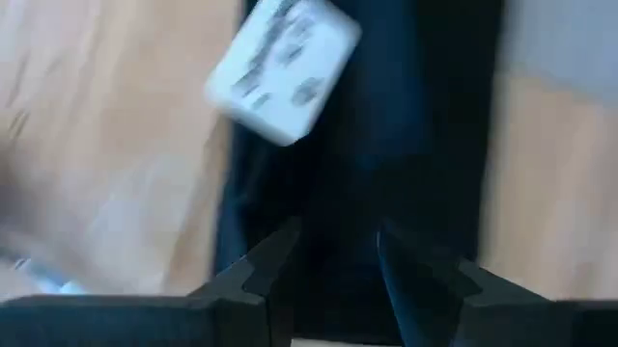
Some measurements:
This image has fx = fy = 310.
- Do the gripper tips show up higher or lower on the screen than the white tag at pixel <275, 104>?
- The gripper tips are lower in the shot.
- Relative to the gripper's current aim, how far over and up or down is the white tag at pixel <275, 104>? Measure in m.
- The sideways and vertical offset from the gripper's axis to the white tag at pixel <275, 104> is 0.025m left and 0.039m up.
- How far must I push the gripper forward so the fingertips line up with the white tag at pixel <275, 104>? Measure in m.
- The white tag at pixel <275, 104> lies ahead of the gripper tips, along the gripper axis, by 0.032m.
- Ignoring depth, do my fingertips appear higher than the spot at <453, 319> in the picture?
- Yes.
